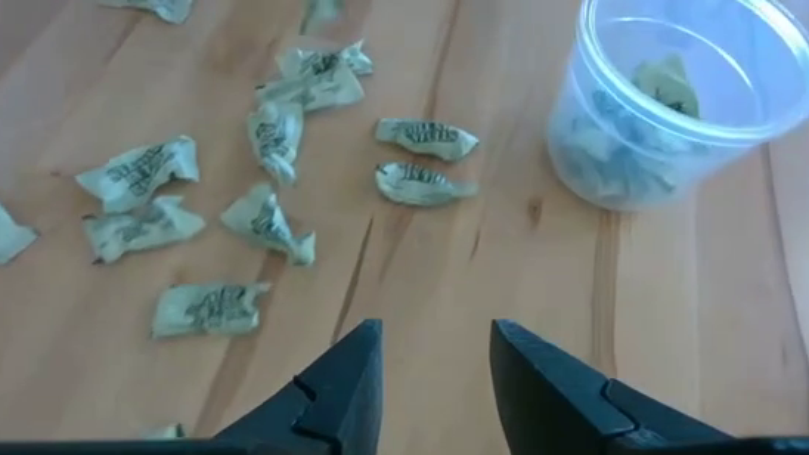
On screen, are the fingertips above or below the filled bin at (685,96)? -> below
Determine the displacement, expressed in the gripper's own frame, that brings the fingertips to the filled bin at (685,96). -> right by 12.9 cm, up by 5.0 cm and forward by 15.3 cm
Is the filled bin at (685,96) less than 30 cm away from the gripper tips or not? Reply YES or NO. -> YES
